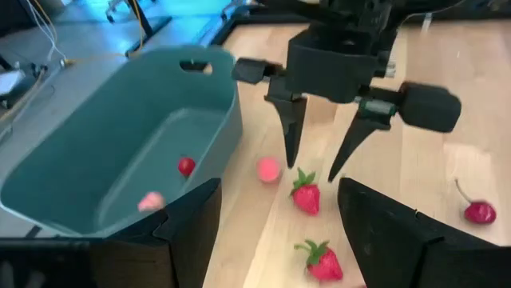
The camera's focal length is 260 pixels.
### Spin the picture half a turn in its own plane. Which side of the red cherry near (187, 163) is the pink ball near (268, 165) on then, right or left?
Left.

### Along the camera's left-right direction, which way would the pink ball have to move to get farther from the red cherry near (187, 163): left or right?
Right.

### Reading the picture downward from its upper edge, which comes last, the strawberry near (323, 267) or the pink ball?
The strawberry.

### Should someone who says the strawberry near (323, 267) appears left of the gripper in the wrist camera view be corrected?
Yes.

